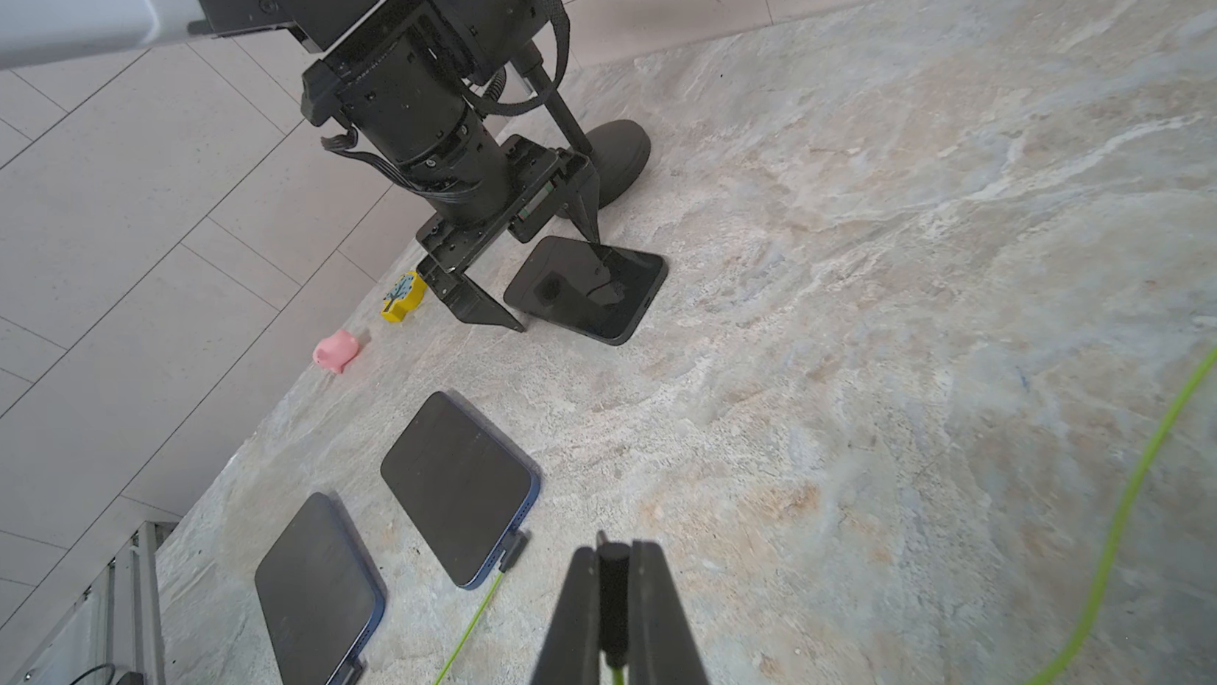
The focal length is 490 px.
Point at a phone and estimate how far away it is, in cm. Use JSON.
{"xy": [589, 286], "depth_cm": 38.1}
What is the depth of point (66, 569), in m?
0.531
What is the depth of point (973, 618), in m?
0.171
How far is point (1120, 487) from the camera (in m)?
0.171
